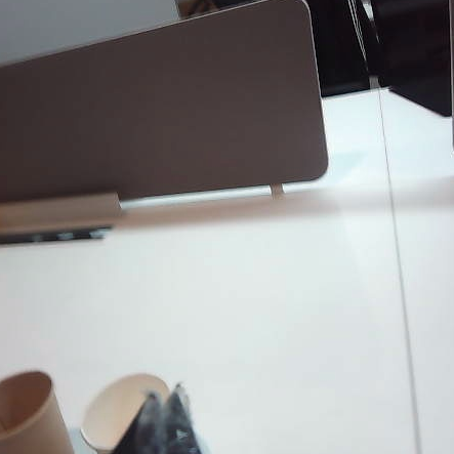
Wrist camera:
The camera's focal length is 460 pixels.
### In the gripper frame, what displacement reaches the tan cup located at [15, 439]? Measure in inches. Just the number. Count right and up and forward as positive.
-6, -10, 6

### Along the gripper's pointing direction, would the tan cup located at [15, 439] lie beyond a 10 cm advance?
yes

